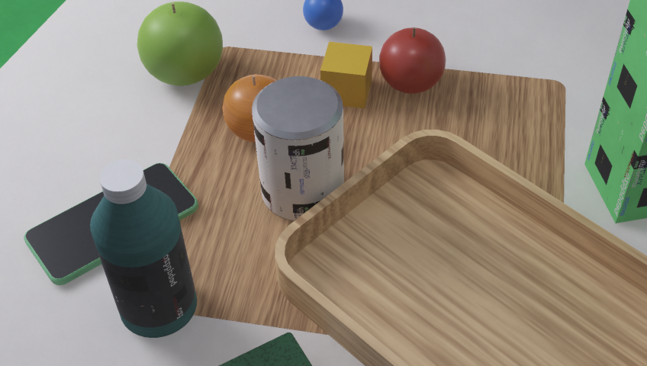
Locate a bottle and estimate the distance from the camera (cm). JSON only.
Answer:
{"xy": [143, 252], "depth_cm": 64.1}

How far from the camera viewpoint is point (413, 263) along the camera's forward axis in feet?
2.49

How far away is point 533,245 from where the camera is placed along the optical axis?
30.26 inches

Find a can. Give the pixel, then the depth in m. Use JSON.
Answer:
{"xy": [298, 143], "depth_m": 0.719}

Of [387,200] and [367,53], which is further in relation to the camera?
[367,53]

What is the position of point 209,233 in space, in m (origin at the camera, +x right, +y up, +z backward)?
(-0.099, -0.044, -0.790)

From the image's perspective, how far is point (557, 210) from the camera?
2.485ft

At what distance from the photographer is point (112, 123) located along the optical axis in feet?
2.90

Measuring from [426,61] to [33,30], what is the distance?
187.5 cm

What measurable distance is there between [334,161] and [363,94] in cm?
14.1

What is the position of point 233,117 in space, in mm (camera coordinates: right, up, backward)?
(-81, 60, -827)

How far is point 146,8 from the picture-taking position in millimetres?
1005

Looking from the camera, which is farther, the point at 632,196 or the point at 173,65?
the point at 173,65

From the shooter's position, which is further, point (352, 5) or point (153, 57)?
point (352, 5)

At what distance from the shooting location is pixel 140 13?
99.9cm

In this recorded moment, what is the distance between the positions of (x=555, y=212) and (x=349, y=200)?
0.571 ft

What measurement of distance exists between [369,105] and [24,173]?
333mm

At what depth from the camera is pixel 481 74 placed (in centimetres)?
91.8

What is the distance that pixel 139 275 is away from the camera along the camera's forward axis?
65.9cm
